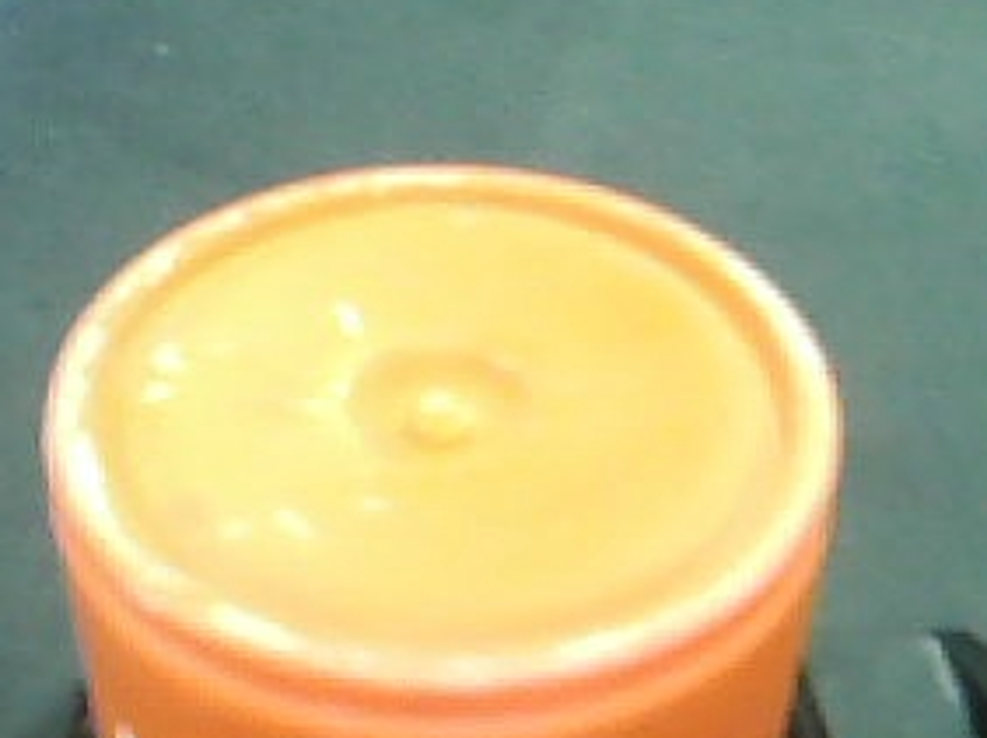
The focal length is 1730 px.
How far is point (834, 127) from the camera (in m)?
0.694
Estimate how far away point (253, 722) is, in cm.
8.2
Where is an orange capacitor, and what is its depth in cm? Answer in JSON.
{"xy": [442, 659], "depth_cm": 7.9}
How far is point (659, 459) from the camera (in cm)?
9.0
